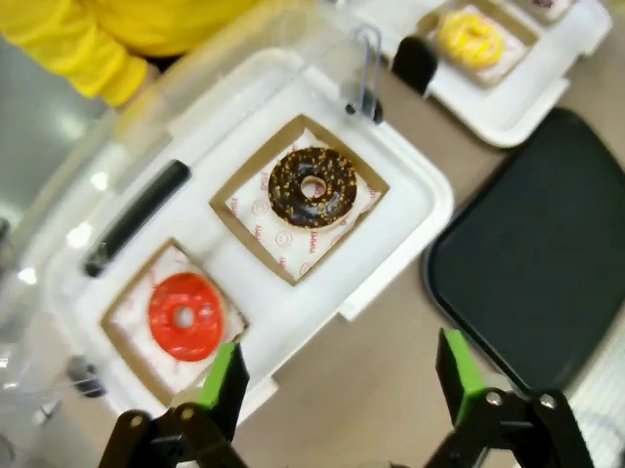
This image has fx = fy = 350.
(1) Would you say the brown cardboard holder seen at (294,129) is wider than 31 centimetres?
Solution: No
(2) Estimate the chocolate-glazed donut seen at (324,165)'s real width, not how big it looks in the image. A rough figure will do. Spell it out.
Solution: Nine centimetres
